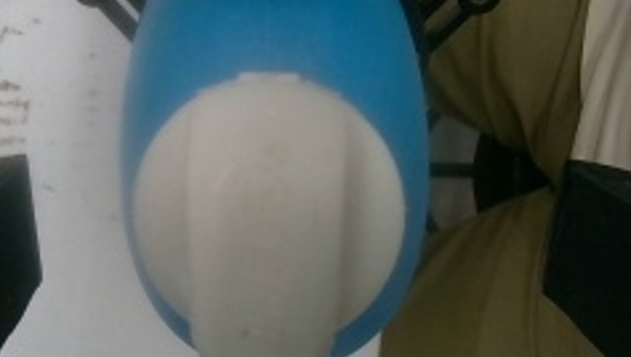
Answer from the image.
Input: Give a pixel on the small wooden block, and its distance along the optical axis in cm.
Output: not in the image
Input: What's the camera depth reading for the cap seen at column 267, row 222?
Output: about 6.9 centimetres
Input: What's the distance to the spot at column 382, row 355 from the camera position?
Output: about 50.7 centimetres
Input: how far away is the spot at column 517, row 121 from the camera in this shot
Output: about 51.3 centimetres
